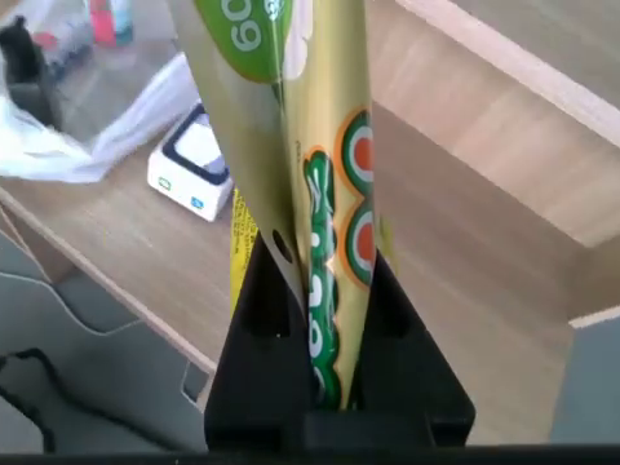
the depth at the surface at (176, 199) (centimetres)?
49.3 cm.

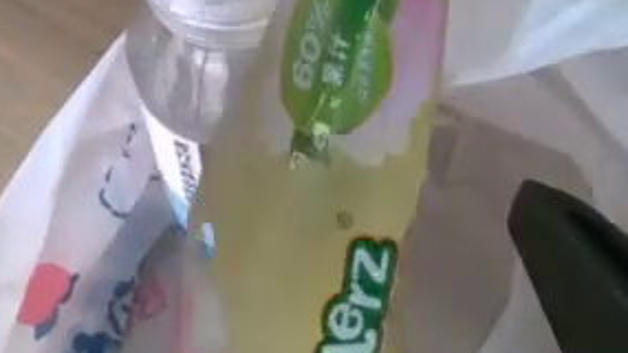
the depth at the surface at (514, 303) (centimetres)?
32.3 cm.

